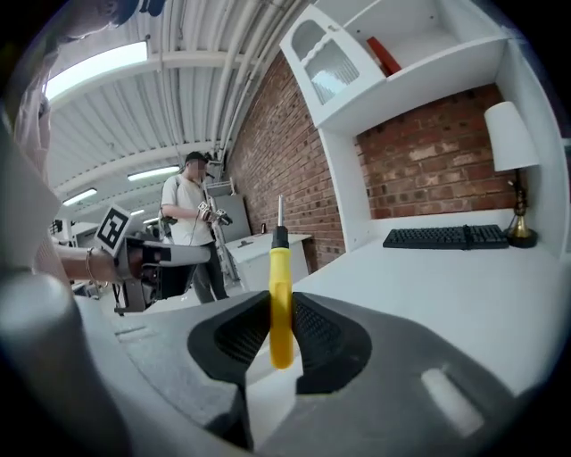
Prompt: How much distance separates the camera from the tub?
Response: I can't find the tub in this picture.

Prompt: Where in the image can you see a yellow handle?
Response: x=279, y=294

